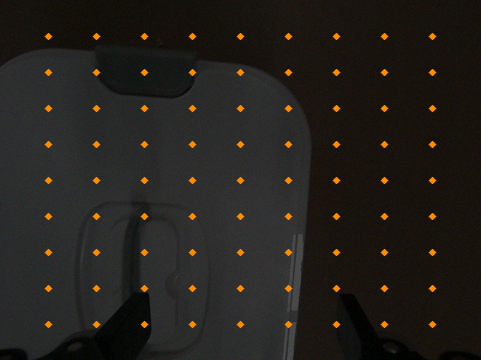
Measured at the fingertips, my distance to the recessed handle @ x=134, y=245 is 0.108 m.
